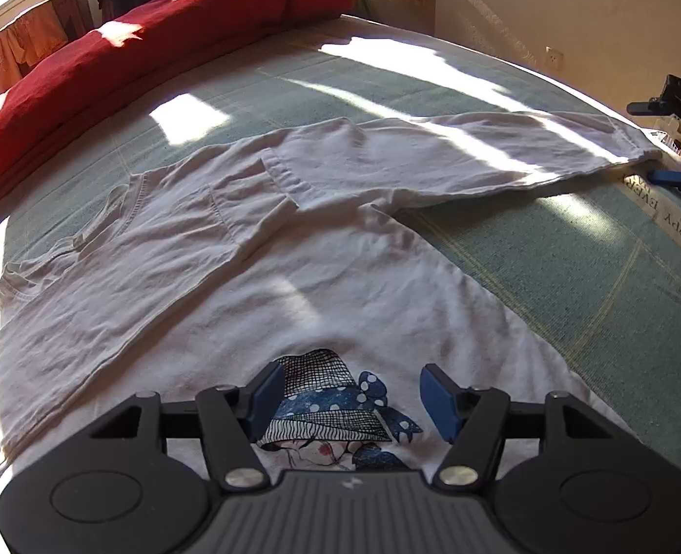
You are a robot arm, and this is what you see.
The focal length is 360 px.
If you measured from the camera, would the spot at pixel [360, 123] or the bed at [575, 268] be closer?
The bed at [575, 268].

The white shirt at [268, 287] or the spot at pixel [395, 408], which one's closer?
The spot at pixel [395, 408].

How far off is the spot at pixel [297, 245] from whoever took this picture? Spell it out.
Twenty-four centimetres.

